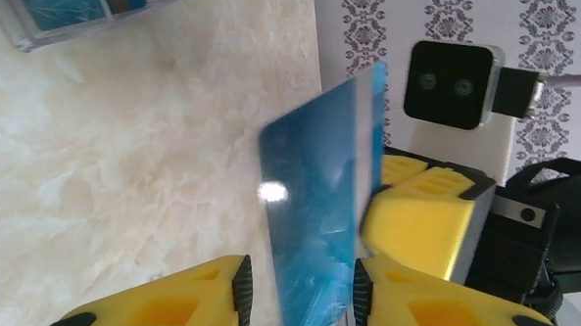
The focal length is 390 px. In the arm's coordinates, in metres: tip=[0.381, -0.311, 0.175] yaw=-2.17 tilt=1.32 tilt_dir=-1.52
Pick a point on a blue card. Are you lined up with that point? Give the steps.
Blue card: at (321, 200)
Spot straight below the gripper: (283, 273)
Gap right in the image ≈ 0.007 m
Gap up in the image ≈ 0.018 m
Image right, in the arm's axes = (cos(yaw), sin(yaw)) = (cos(-2.17), sin(-2.17)) = (-0.564, -0.826)
Image up, in the arm's axes = (-sin(yaw), cos(yaw)) = (0.826, -0.564)
Move = gap right · image right + gap up · image up = 0.007 · (-0.564, -0.826) + 0.018 · (0.826, -0.564) = (0.011, -0.016) m
Target = tip + move = (0.381, -0.311) + (0.011, -0.016) = (0.392, -0.327) m
Distance to move = √(0.011² + (-0.016)²) = 0.019 m
Lined up (within 0.02 m)? 0.019 < 0.02, so yes
